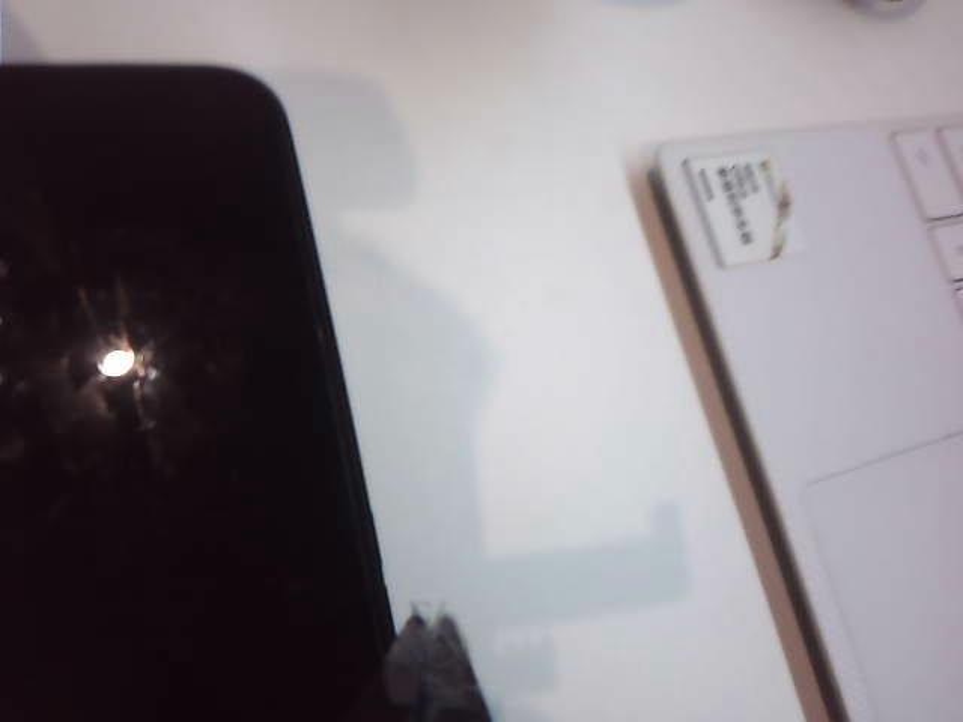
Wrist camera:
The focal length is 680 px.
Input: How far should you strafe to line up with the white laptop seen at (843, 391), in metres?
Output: right by 0.097 metres
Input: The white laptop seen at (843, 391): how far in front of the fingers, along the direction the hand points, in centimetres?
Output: around 8.5 centimetres
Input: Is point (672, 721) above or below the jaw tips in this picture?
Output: below
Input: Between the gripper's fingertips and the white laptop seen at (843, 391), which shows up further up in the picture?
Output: the white laptop seen at (843, 391)
